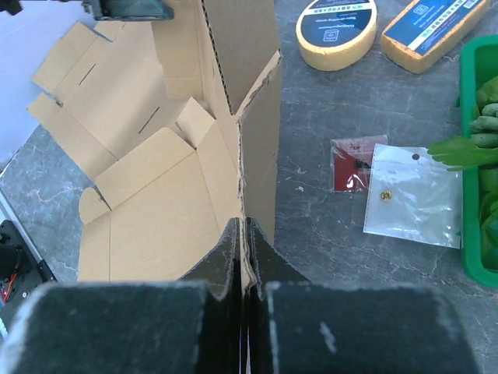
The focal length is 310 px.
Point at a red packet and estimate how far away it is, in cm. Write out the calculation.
Location: (352, 153)
Opposite edges: (357, 138), (362, 190)
Apparent span = √((362 − 357)² + (190 − 138)²) = 52 px
Actual span ≈ 6.7 cm
Depth = focal length × actual span / apparent span = 310 × 6.7 / 52 = 39.9 cm
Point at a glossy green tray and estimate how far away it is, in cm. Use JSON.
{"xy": [479, 54], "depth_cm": 31.1}
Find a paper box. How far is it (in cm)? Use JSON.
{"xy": [163, 108], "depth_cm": 53.8}
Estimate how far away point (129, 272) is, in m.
0.415
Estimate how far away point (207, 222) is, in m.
0.396
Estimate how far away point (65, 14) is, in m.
0.679
